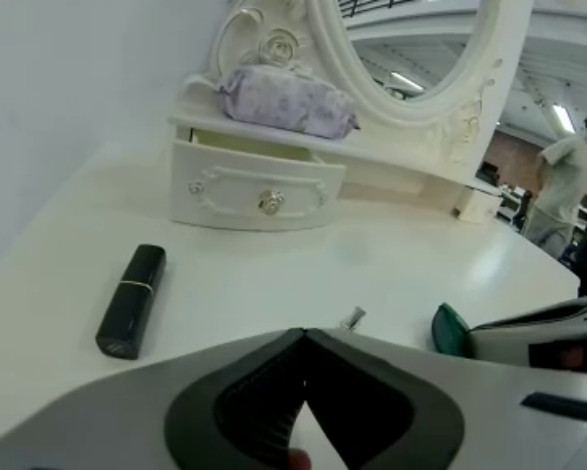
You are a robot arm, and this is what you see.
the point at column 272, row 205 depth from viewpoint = 0.210 meters
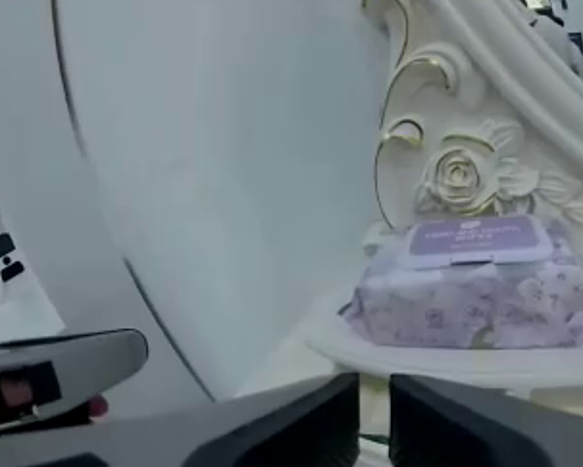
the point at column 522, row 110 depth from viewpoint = 0.158 meters
